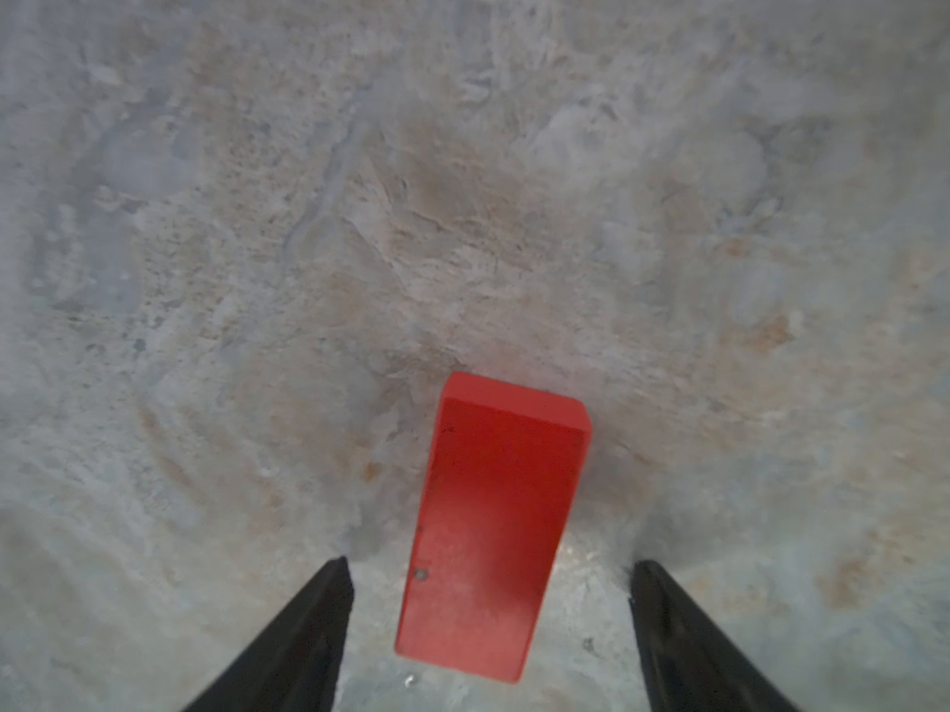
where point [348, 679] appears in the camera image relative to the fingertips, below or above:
below
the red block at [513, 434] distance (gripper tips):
4.1 cm
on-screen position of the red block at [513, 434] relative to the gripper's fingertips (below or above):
above
